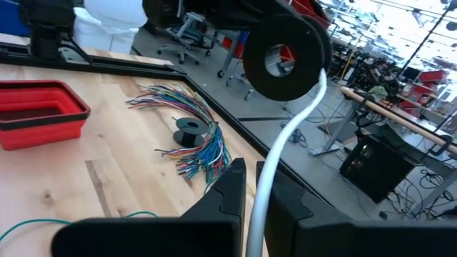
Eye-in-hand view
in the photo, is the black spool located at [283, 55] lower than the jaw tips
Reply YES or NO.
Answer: NO
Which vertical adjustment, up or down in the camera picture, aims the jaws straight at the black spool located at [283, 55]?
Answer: up
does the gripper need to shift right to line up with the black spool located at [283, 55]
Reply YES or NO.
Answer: YES
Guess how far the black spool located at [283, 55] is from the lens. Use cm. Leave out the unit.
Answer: 19.5
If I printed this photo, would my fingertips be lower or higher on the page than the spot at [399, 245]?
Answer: higher
